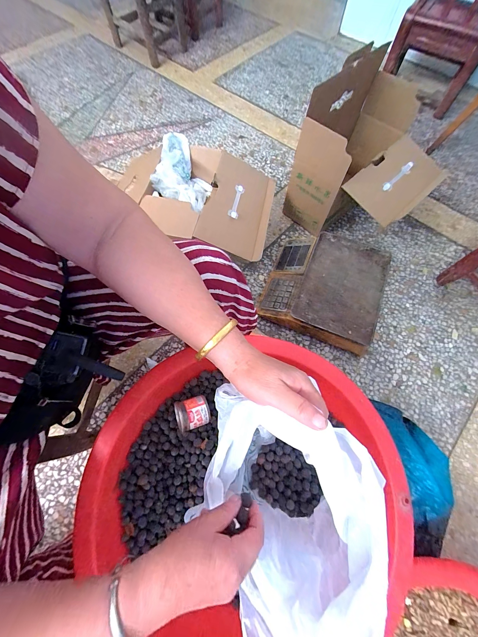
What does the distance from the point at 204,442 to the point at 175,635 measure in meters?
0.262

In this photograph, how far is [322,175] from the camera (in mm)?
747

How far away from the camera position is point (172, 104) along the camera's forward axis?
131.6 centimetres

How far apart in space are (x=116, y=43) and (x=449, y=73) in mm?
2008

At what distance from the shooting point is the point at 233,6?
1.648m

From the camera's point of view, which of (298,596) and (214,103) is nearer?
(298,596)

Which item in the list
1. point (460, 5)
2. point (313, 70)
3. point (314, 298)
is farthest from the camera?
point (313, 70)

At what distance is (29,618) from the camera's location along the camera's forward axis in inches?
7.43

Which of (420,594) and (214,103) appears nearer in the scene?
(420,594)

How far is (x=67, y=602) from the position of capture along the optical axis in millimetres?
197

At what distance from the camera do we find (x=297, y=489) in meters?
0.427

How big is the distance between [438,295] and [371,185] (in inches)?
17.85

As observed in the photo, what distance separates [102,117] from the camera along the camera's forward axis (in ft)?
4.103

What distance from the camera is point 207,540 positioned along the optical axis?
0.744 feet

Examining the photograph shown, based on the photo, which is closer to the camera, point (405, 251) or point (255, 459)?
point (255, 459)

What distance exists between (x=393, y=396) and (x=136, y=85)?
1996 mm

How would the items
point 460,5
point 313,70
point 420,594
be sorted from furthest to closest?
point 313,70 > point 460,5 > point 420,594

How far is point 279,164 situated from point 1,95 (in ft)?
3.751

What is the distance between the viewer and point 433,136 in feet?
3.842

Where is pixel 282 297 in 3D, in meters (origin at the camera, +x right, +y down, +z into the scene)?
(0.138, -0.066, 0.768)

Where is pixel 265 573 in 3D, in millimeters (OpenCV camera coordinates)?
(29, 285, 272)

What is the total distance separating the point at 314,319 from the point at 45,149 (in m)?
0.635

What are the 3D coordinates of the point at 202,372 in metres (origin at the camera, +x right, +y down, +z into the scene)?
(-0.075, 0.110, 0.494)
